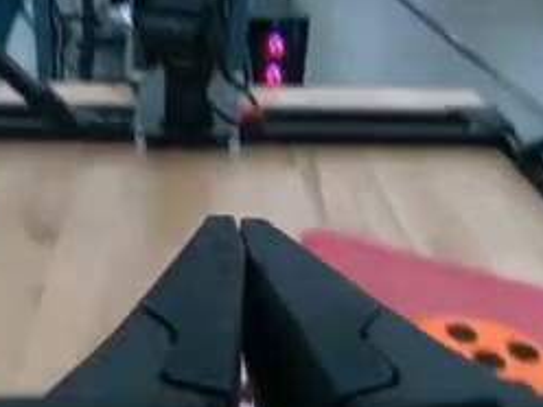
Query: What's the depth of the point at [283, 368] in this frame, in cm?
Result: 8.3
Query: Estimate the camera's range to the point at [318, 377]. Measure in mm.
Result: 70
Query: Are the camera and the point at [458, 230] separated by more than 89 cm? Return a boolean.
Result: false
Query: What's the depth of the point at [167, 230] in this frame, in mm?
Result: 657
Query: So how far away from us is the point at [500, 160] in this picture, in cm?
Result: 83.4
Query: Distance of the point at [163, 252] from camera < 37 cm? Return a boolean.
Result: false
